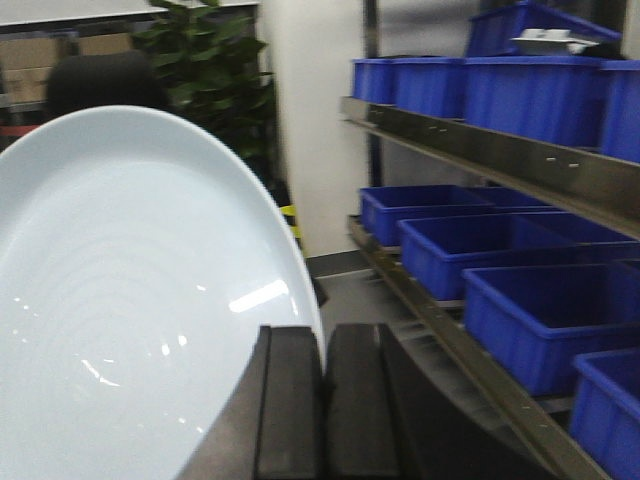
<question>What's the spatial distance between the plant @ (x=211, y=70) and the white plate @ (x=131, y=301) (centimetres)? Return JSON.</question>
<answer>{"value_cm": 234.4}</answer>
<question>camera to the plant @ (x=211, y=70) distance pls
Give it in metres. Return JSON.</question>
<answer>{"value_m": 2.362}</answer>
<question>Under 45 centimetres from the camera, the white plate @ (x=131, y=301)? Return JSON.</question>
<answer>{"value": true}</answer>
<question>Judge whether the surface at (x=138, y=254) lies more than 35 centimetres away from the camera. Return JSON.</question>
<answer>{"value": false}</answer>
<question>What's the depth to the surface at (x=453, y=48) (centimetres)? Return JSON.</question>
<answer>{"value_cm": 206.8}</answer>
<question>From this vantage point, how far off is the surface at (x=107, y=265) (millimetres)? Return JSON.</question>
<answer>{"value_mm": 189}</answer>
